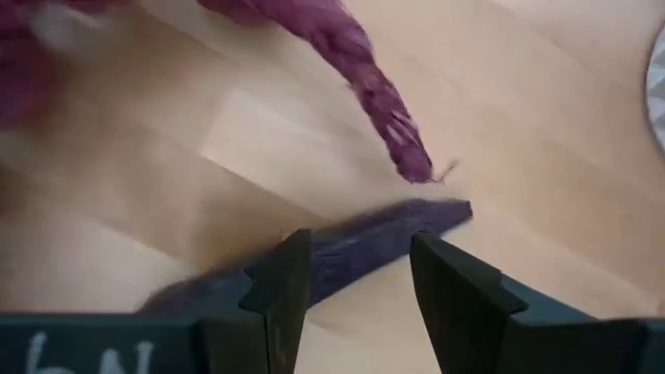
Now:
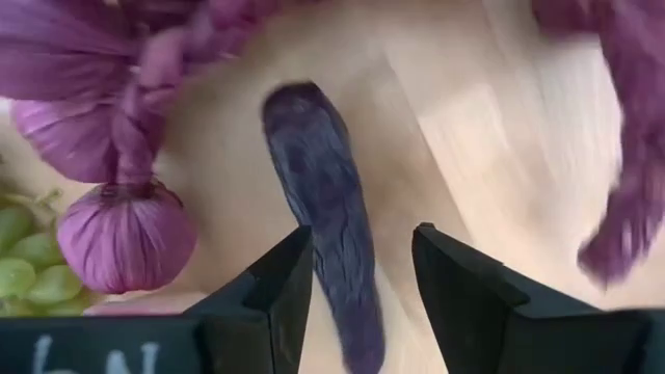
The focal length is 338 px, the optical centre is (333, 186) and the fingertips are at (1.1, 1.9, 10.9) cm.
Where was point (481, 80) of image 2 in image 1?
[228, 89]
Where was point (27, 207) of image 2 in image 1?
out of view
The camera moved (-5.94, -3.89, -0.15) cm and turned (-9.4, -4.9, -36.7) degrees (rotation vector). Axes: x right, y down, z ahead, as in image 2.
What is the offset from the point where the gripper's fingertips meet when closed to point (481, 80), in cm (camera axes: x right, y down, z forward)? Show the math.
Same point in image 1: (228, 89)
Lens distortion: small
Without the rotation = (228, 89) rotated by (9.4, 4.9, 36.7) degrees = (351, -8)
Parallax in x = 351 - 481 = -130 px
Pixels from centre = 351 - 333 = 18 px
Depth = (focal length * move right - pixels from centre * move ahead) / parallax = (338 * (-5.94) - 18 * (-0.15)) / (-130) = (-2007.72 - (-2.7)) / (-130) = -2005.02 / (-130) = 15.4 cm
Right of the camera = (x - centre x) * depth / focal length = (481 - 333) * 15.4 / 338 = 6.7 cm
Down from the camera = (y - centre y) * depth / focal length = (80 - 186) * 15.4 / 338 = -4.8 cm
Offset = (right, down, depth) - fingertips = (6.7, -4.8, 15.4) - (1.1, 1.9, 10.9) = (5.6, -6.7, 4.5) cm
Between the fingers? no
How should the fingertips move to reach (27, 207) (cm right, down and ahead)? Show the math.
Same point in image 1: out of view, so can't triangulate
Estimated depth: about 16.3 cm
Right of the camera = (x - centre x) * depth / focal length = (27 - 333) * 16.3 / 338 = -14.8 cm
Down from the camera = (y - centre y) * depth / focal length = (207 - 186) * 16.3 / 338 = 1.0 cm
Offset = (right, down, depth) - fingertips = (-14.8, 1.0, 16.3) - (1.1, 1.9, 10.9) = (-15.9, -0.9, 5.4) cm
Between the fingers? no
